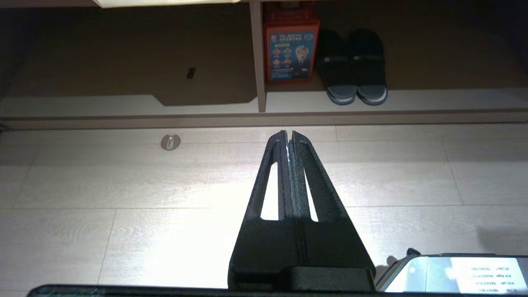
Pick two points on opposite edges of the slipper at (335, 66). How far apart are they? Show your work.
Physical size: about 9.4 cm
Edge pixels: (317, 71), (348, 63)
Size in the image = sqrt((348 - 317)^2 + (71 - 63)^2) = 32 px
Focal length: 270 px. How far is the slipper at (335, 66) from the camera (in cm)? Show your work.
Distance = focal length * physical size / size in the image = 270 * 9.4 / 32 = 79.3 cm
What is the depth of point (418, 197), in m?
0.721
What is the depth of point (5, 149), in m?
0.807
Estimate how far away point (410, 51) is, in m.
0.851
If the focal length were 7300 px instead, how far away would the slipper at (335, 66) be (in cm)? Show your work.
Distance = focal length * physical size / size in the image = 7300 * 9.4 / 32 = 2144.4 cm
